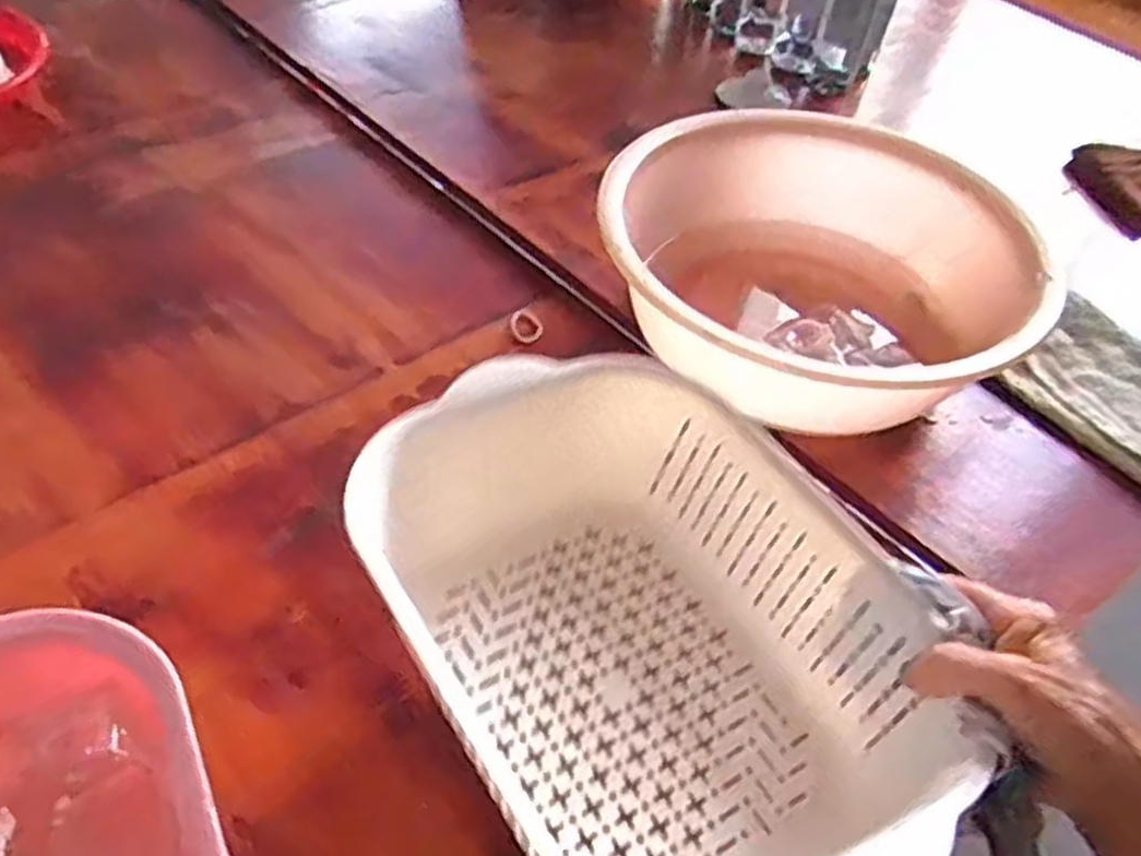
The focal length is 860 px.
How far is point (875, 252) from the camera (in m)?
0.58
